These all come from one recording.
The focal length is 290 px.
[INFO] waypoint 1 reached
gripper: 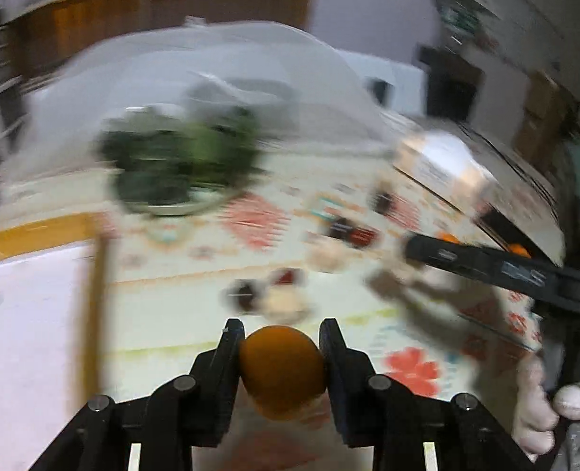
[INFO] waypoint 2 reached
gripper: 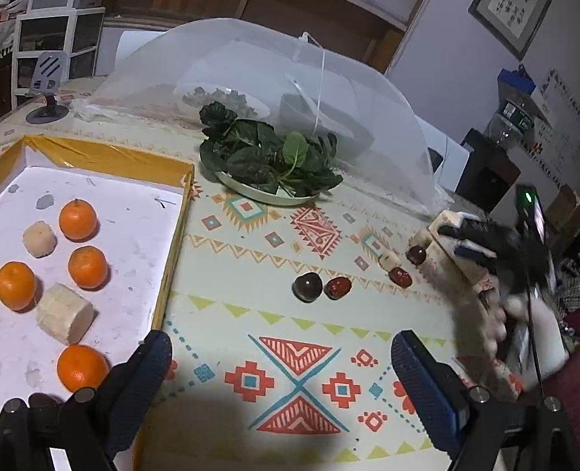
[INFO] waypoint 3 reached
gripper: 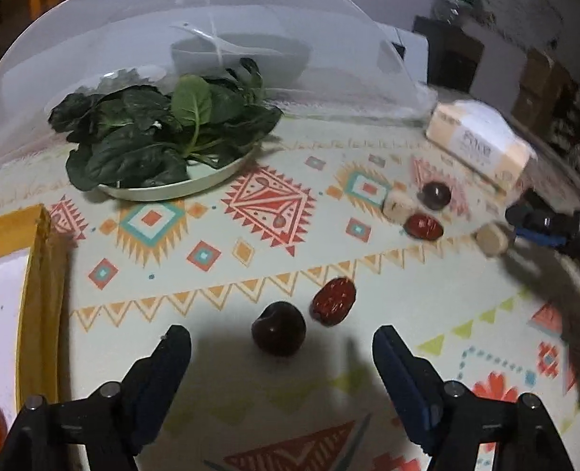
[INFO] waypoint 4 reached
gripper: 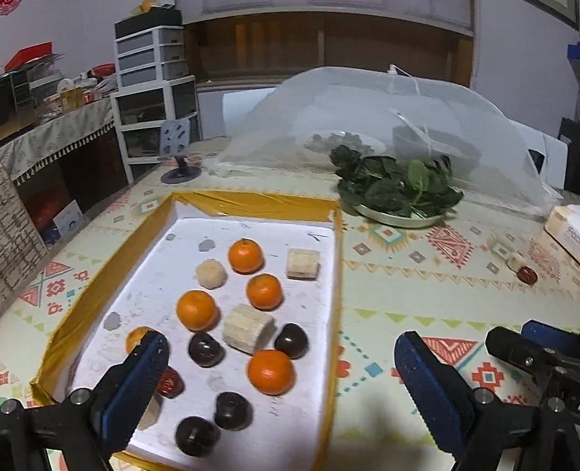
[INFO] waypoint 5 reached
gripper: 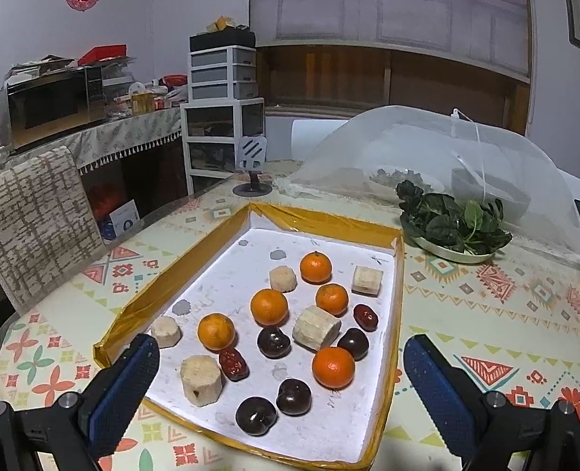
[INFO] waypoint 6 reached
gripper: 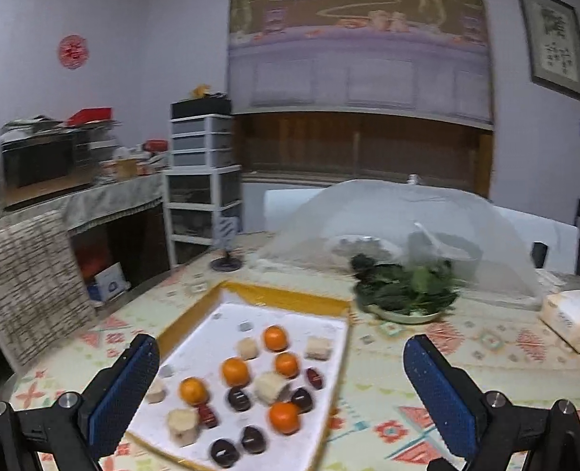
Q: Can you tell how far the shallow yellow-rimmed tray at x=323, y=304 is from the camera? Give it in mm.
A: roughly 454 millimeters
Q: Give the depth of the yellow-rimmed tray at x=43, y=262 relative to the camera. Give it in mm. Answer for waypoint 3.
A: roughly 125 millimeters
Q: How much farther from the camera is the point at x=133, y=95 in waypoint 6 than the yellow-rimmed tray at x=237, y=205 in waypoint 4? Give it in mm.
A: 1398 millimeters
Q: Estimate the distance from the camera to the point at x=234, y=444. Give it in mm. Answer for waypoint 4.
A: roughly 161 millimeters
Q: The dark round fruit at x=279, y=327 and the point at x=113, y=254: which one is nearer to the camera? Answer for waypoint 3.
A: the dark round fruit at x=279, y=327
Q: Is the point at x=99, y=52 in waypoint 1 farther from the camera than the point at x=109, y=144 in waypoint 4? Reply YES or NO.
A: NO
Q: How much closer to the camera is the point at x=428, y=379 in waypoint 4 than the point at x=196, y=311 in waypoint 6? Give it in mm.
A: 347 millimeters
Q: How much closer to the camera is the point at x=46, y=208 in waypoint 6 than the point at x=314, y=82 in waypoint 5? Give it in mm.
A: 644 millimeters
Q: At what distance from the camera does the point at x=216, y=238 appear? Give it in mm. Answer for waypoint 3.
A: roughly 194 millimeters
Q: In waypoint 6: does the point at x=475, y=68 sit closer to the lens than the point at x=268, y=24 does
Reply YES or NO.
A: YES
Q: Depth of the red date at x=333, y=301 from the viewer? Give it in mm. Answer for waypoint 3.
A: roughly 153 millimeters
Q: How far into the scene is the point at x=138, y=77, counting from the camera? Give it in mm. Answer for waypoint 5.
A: roughly 1584 millimeters
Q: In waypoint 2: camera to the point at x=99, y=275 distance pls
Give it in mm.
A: roughly 183 millimeters
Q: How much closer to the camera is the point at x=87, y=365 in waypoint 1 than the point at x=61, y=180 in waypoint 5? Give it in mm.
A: 548 millimeters
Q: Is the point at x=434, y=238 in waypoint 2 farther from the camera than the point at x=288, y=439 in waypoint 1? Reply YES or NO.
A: YES
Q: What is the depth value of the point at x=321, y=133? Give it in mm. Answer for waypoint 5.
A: roughly 997 millimeters
